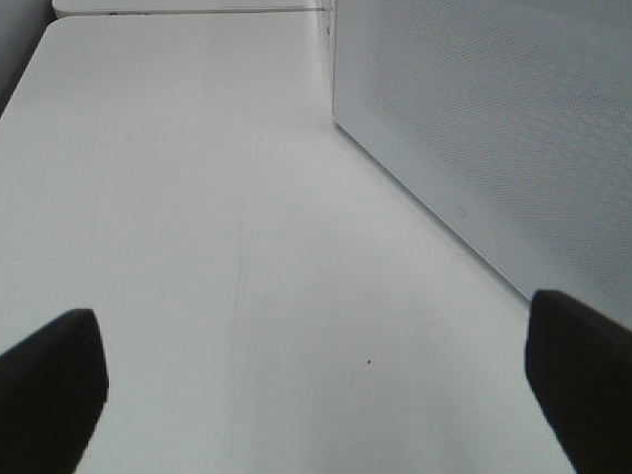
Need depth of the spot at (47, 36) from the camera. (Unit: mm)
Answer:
649 millimetres
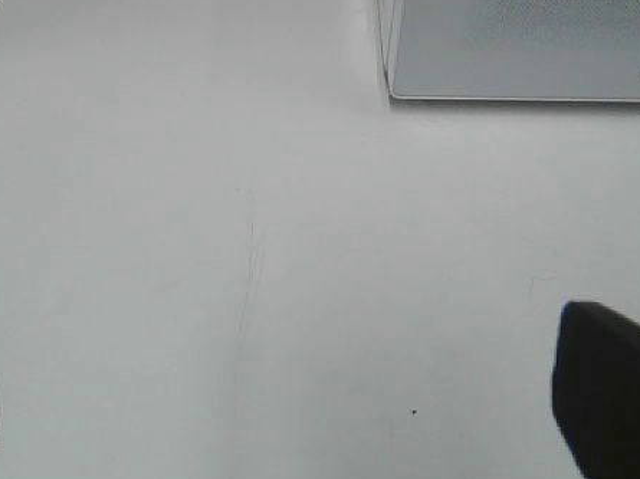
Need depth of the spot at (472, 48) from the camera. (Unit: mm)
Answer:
501 millimetres
